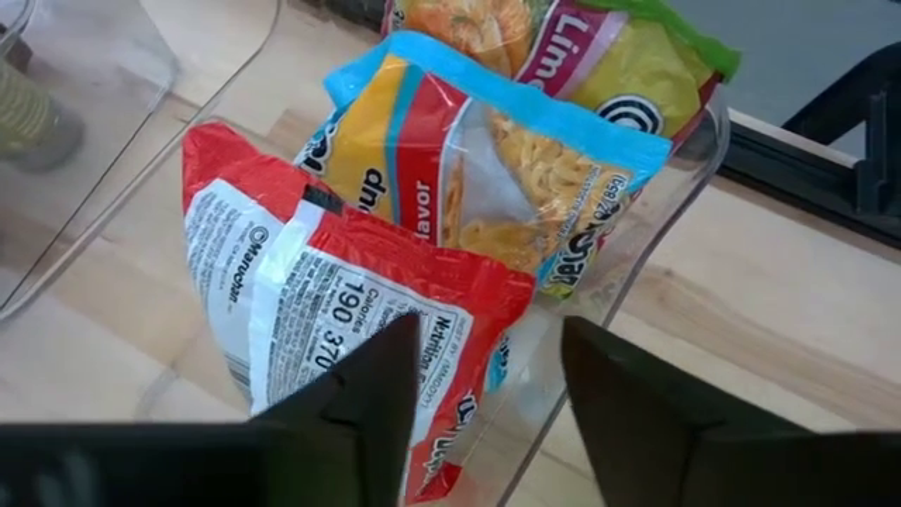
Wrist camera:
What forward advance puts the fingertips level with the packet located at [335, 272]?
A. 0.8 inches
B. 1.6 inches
A

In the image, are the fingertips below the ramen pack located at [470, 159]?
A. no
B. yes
B

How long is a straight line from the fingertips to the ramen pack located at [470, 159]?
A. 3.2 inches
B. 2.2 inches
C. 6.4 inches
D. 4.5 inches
B

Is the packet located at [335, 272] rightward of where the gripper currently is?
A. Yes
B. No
B

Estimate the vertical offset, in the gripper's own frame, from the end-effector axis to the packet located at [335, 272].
0.3 inches up

